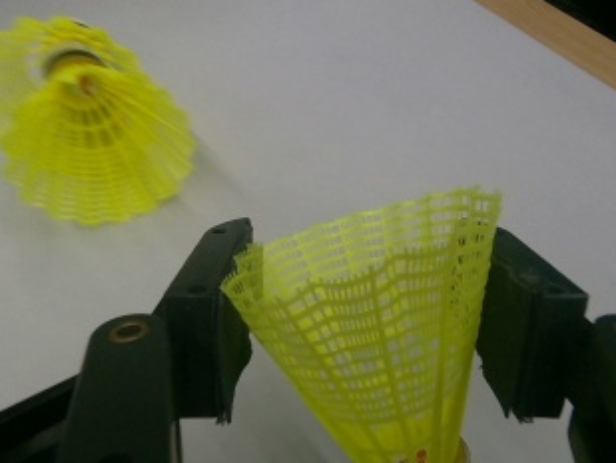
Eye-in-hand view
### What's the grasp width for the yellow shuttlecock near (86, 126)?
2.3 inches

